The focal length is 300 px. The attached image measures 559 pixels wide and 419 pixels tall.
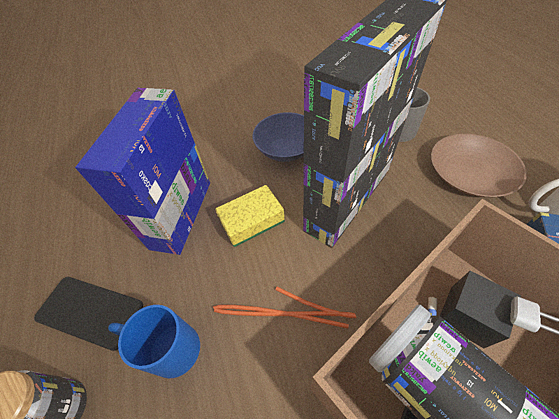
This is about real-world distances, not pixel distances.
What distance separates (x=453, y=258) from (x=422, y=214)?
0.09m

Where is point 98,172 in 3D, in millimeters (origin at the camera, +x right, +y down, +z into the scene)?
(-206, -42, 339)

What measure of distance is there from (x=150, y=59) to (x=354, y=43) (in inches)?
31.11

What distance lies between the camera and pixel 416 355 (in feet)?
0.83

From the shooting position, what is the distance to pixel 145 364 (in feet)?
1.23

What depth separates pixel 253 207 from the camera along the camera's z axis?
49.5 cm

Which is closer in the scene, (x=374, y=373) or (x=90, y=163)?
(x=90, y=163)

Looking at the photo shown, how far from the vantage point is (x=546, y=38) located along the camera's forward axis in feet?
2.66

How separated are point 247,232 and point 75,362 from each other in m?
0.29

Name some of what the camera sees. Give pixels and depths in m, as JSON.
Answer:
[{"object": "mug", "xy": [156, 341], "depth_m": 0.415}, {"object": "bowl", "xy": [281, 136], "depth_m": 0.639}]

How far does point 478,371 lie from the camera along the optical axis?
241 mm

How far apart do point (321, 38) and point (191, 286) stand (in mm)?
800

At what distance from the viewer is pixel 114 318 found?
432 millimetres

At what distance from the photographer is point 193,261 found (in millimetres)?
487

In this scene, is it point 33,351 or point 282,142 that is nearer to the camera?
point 33,351

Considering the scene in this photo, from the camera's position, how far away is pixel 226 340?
413mm

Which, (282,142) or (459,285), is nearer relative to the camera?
(459,285)

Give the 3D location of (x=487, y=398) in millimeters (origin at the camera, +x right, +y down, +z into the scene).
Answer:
(159, 145, 230)
